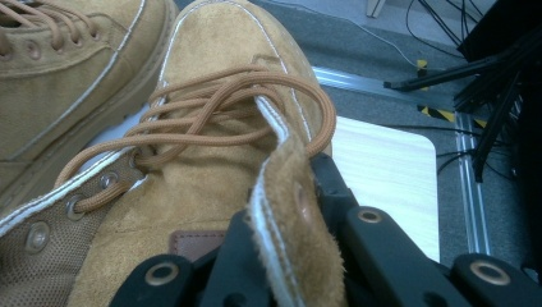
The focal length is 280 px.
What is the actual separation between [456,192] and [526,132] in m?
0.359

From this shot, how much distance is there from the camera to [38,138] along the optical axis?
17.1 centimetres

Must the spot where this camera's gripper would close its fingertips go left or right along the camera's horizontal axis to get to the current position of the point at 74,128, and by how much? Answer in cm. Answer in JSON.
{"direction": "left", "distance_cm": 15.2}

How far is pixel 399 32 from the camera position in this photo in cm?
145.2

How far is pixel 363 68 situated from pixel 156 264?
4.677ft

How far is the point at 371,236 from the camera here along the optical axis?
6.6 cm

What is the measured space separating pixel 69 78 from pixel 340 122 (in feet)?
1.248

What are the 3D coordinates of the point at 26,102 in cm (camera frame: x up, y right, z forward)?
(2.8, -13.6, 15.4)

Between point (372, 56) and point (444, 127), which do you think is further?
point (372, 56)

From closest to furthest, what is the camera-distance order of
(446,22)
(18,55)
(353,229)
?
(353,229)
(18,55)
(446,22)

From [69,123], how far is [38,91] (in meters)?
0.035

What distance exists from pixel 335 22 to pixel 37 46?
151.1cm

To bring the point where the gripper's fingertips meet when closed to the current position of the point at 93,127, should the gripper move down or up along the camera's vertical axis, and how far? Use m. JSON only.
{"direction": "up", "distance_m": 0.027}

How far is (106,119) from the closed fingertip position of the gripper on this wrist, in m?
0.188

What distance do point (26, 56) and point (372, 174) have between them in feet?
1.366

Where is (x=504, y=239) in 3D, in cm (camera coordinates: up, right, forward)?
(-32.8, 88.6, 104.5)

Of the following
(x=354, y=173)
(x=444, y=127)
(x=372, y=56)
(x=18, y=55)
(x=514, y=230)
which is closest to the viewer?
(x=18, y=55)

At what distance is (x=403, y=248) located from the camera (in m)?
0.062

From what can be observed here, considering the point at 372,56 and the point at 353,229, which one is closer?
the point at 353,229

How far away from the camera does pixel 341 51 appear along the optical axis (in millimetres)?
1366

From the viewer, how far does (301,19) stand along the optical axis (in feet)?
4.727

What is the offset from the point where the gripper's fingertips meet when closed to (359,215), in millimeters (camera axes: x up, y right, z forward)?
(-10, 15, -37)

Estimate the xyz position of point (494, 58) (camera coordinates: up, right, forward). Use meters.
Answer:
(0.366, 0.860, 1.060)

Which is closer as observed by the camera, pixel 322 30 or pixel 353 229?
pixel 353 229

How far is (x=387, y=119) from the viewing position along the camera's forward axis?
122.8 centimetres

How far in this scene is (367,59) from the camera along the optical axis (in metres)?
1.359

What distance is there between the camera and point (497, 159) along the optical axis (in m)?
1.183
